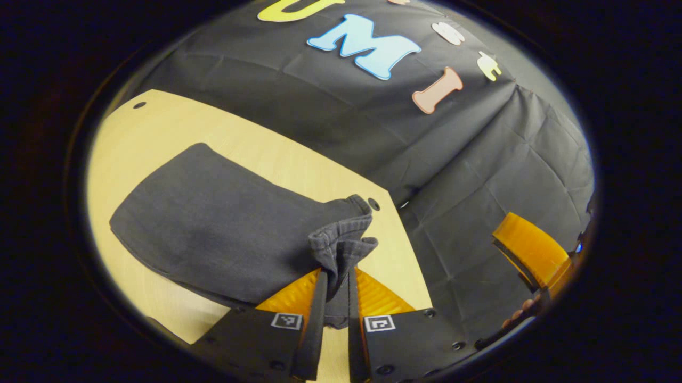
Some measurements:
Depth of the spot at 451,249 from the viewer, in cm? Just the number.
66.4
What's the spatial distance between the dark jeans located at 224,234 and the spot at 451,249, in cm? Just the number.
87.7
Quick one: the dark jeans located at 224,234 or the spot at 430,122, which is farther out from the camera?
spot at 430,122
How far away does the spot at 475,146 sit from the point where this was shot, in cm? Just the number.
69.6
